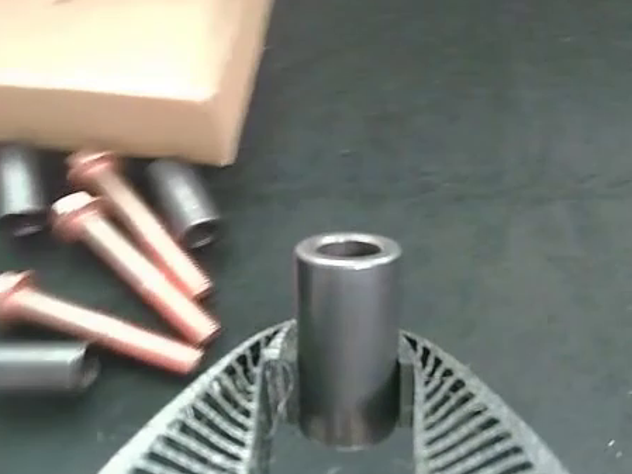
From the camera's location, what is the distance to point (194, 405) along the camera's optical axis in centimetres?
10.2

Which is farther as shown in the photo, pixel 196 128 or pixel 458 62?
pixel 458 62

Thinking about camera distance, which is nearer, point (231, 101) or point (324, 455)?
point (324, 455)

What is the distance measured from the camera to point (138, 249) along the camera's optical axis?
0.788 feet

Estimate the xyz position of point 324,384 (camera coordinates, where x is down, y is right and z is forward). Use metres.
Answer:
(0.027, 0.002, 0.115)

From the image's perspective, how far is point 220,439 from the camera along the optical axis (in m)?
0.095

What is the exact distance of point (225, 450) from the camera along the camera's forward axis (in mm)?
95

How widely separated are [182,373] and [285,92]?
0.432 feet

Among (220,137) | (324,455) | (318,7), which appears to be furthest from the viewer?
(318,7)

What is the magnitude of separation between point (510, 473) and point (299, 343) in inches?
1.74

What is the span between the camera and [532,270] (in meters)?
0.239

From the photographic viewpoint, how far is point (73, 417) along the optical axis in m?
0.220

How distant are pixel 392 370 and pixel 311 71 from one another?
0.203 m

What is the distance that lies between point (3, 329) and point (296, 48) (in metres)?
0.170

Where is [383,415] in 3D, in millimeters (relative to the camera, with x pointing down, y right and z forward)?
(33, 12, 117)

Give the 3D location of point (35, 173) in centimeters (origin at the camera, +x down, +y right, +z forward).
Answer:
(-2.4, -10.7, 25.4)

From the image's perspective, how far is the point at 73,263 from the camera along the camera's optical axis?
24.8 centimetres

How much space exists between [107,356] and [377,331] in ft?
0.481

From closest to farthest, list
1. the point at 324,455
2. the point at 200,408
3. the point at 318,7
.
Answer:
the point at 200,408 < the point at 324,455 < the point at 318,7

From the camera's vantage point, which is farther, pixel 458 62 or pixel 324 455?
pixel 458 62

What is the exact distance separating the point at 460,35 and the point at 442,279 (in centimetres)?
13.1

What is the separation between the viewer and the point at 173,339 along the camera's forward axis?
227 millimetres

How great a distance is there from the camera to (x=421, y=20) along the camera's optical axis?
0.308m
